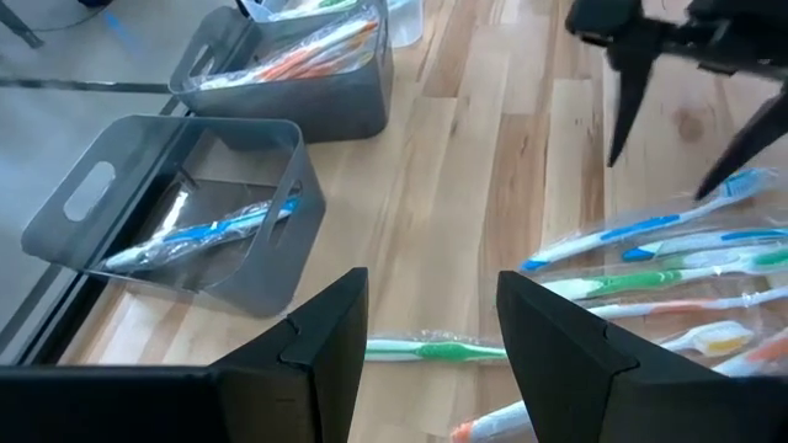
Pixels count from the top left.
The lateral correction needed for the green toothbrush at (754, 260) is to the right.
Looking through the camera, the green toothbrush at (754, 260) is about 10.0 inches away.
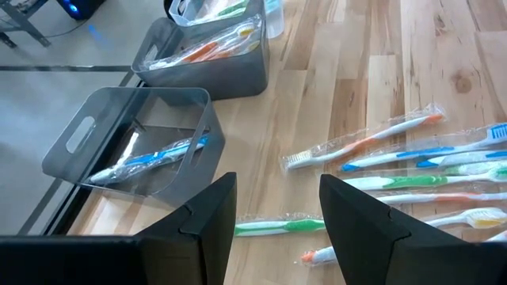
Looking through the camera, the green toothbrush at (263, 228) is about 10.9 inches away.
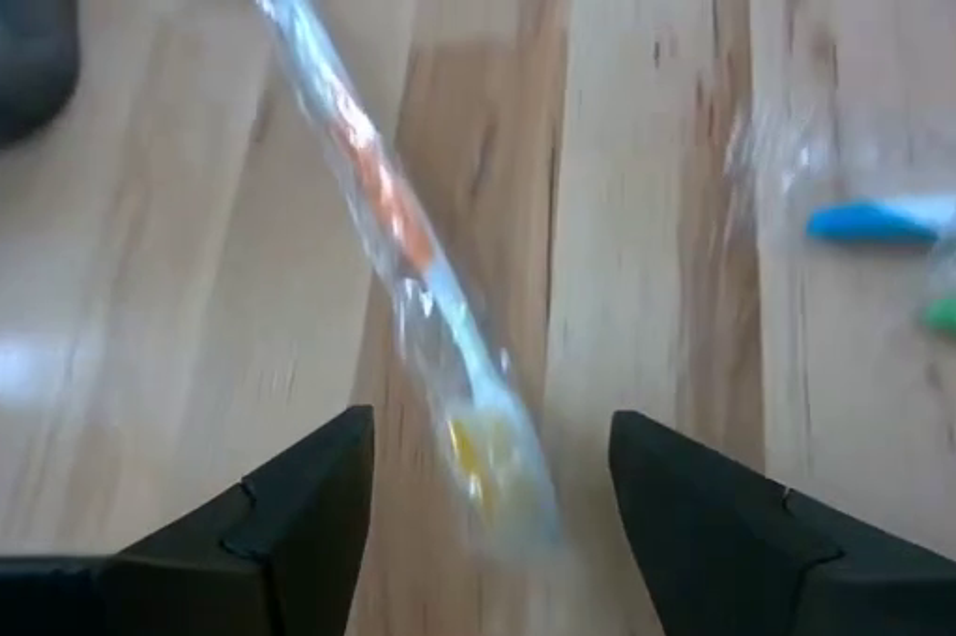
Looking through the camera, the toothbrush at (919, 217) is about 4.9 inches away.
